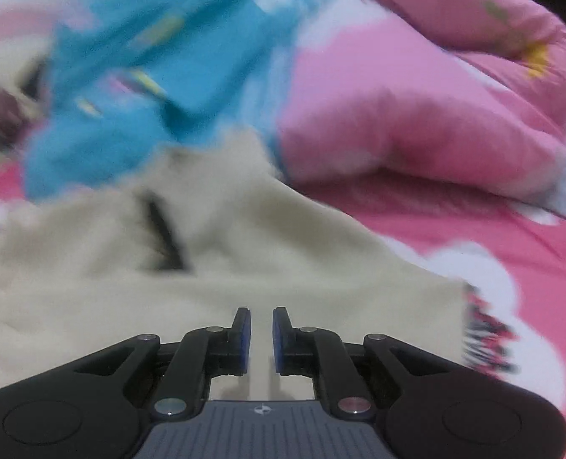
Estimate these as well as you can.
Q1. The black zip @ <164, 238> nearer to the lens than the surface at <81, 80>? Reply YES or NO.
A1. YES.

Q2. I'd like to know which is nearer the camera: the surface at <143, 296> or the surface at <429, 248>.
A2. The surface at <143, 296>.

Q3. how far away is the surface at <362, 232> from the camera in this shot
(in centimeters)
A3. 24.0 centimetres.

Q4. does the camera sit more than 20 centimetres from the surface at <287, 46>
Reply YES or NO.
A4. YES.

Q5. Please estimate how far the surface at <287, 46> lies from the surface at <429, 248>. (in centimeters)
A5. 30.3 centimetres.

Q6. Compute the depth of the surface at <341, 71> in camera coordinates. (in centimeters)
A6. 32.5 centimetres.

